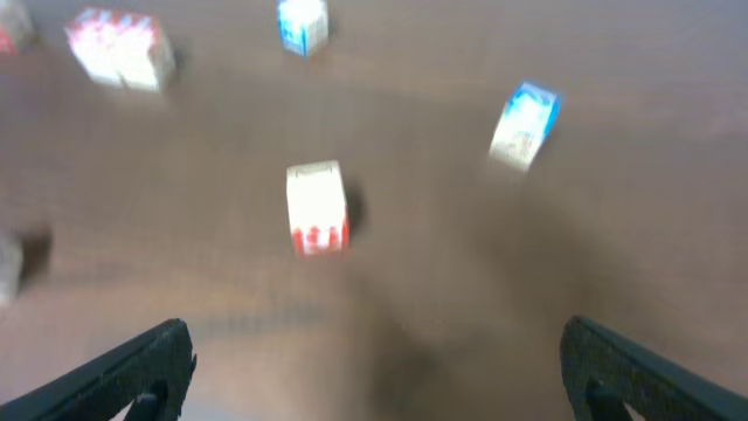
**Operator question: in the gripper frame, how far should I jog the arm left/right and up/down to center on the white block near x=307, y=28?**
5.3 cm left, then 7.7 cm up

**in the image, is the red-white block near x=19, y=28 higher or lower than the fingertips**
higher

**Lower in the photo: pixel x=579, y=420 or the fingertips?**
pixel x=579, y=420

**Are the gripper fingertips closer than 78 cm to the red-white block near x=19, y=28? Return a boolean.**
true

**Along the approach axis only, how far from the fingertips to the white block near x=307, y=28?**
26.7 cm

